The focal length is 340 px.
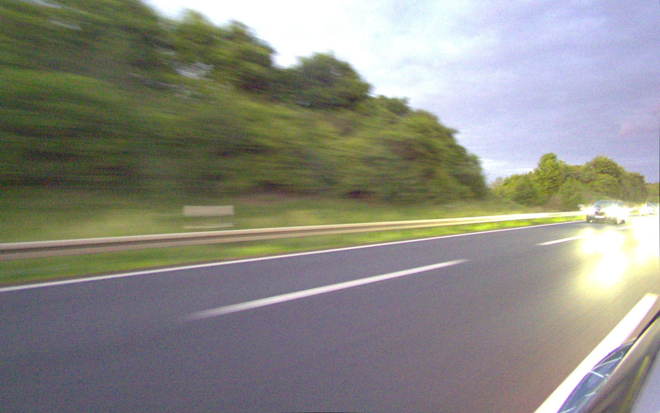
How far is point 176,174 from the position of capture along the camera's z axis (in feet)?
46.5

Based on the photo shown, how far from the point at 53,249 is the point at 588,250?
561 inches

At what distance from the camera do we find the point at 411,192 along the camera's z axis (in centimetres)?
2223

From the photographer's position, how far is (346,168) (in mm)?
19912

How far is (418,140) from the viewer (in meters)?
23.2

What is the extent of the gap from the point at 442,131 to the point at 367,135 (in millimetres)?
15470

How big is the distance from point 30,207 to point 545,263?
14.6 metres

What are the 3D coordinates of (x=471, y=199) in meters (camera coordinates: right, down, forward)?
(12.21, -0.22, 28.49)

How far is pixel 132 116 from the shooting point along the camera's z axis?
543 inches

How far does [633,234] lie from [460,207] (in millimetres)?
9838

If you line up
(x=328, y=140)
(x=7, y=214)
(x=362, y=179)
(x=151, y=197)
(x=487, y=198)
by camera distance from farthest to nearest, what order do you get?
1. (x=487, y=198)
2. (x=328, y=140)
3. (x=362, y=179)
4. (x=151, y=197)
5. (x=7, y=214)

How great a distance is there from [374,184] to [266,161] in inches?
270

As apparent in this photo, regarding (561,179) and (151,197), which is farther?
(561,179)

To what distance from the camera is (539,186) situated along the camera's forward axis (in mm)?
66188

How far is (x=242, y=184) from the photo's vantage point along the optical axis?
1550cm

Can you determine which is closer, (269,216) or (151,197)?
(151,197)

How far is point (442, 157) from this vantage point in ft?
83.9

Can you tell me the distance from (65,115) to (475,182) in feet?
94.3

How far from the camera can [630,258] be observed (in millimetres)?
9385

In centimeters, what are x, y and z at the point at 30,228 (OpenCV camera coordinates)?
(-808, 69, 936)

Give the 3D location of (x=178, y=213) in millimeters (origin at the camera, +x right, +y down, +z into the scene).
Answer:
(-5435, 382, 12596)

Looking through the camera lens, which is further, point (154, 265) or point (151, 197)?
point (151, 197)

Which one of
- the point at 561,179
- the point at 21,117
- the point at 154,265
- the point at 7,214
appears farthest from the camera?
the point at 561,179
